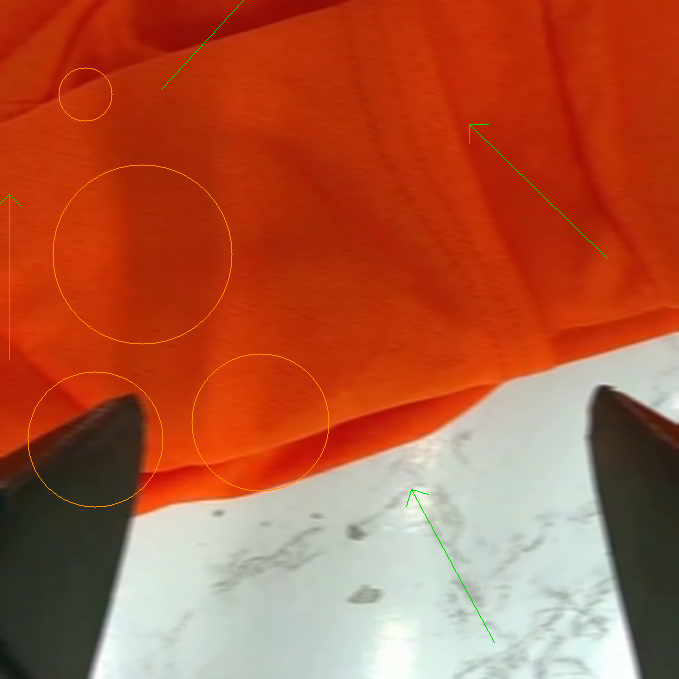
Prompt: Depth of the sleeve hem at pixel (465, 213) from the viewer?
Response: 19.1 cm

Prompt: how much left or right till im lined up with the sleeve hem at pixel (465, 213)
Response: 2.5 cm right

